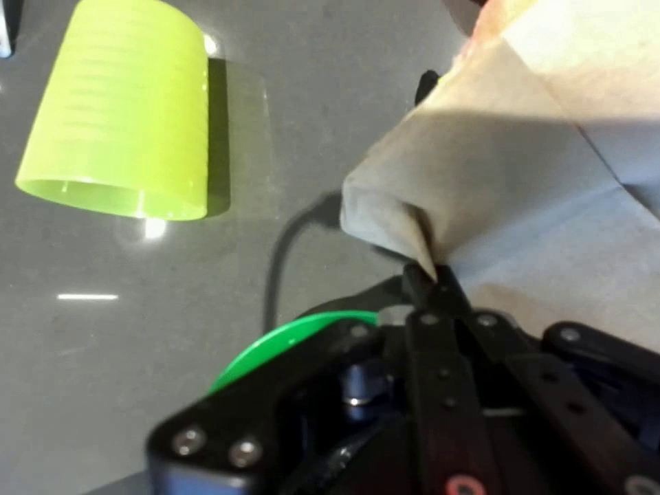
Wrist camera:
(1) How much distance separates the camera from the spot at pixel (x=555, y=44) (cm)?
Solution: 14.7 cm
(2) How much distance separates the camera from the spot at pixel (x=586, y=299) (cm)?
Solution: 17.8 cm
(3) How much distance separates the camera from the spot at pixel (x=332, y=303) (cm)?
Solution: 23.2 cm
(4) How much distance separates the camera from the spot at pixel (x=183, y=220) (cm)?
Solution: 25.7 cm
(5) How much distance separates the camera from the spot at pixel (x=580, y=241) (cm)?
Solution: 17.4 cm
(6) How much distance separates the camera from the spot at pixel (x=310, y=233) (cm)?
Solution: 23.8 cm
